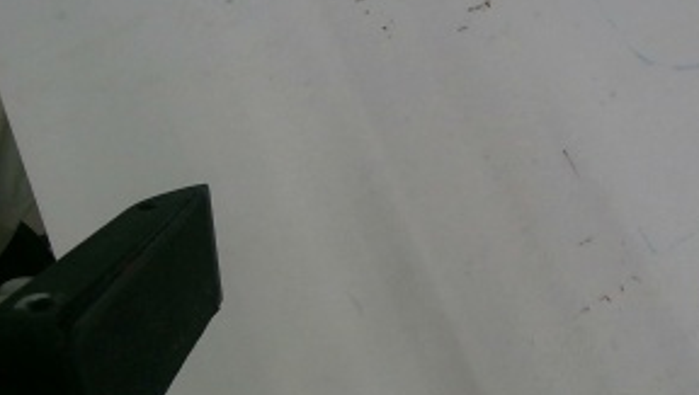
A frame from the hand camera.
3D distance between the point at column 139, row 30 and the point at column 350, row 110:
4.6 inches
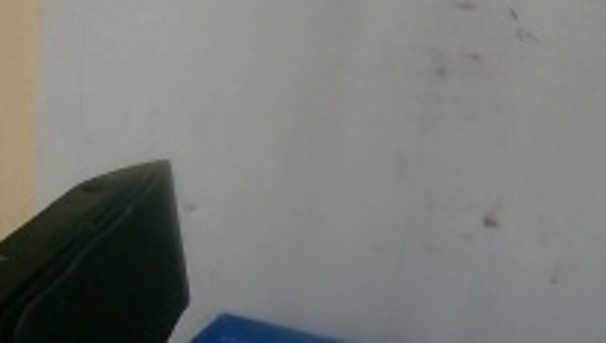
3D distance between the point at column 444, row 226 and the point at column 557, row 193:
2.2 inches
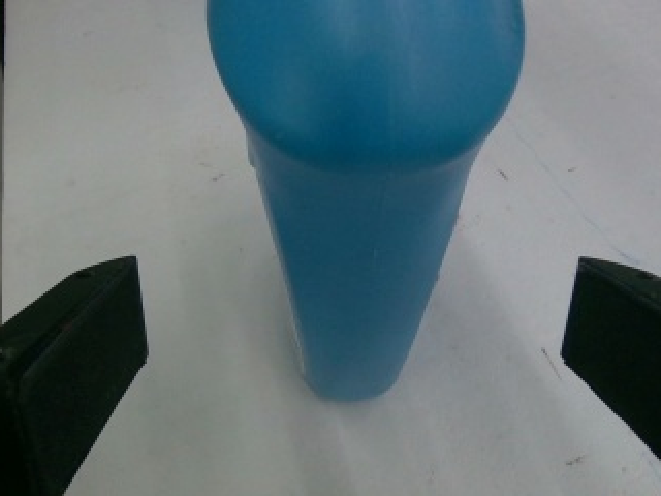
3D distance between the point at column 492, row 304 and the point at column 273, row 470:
4.9 inches
